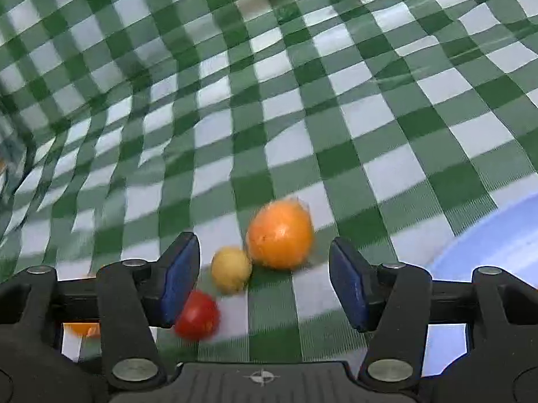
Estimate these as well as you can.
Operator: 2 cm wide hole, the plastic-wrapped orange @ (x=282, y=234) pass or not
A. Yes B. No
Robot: B
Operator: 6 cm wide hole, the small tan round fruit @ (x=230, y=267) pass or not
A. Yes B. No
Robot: A
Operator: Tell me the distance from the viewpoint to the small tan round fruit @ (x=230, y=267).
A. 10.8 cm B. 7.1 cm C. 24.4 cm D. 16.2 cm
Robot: C
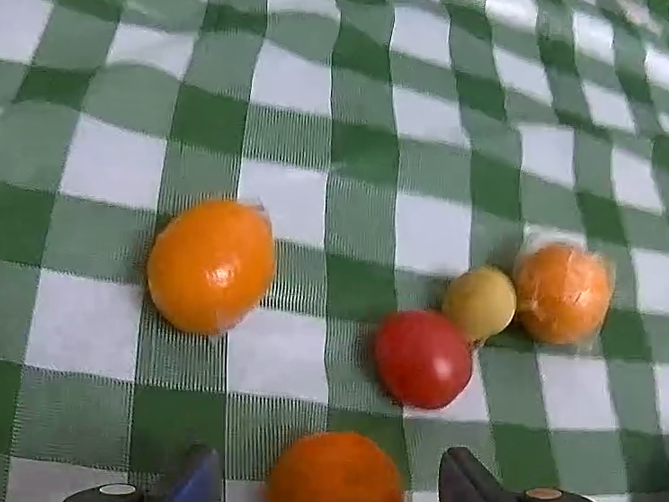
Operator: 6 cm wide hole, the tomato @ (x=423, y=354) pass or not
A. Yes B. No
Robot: A
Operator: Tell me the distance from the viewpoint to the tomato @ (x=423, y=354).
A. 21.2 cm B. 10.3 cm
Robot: A
